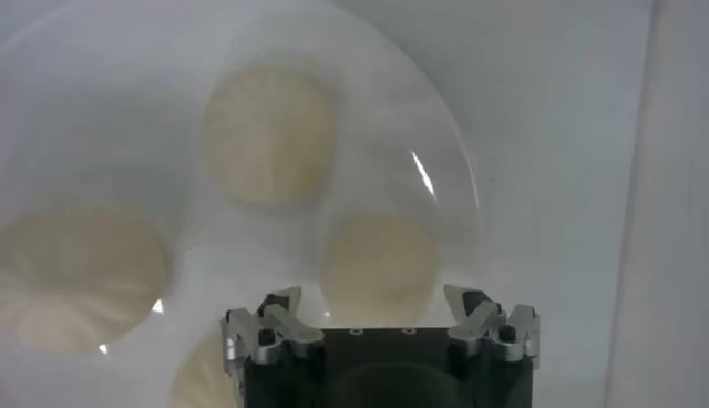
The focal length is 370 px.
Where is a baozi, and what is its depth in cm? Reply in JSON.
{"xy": [379, 253], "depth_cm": 26.1}
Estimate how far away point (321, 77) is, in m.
0.237
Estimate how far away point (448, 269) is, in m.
0.279
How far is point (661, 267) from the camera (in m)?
0.330
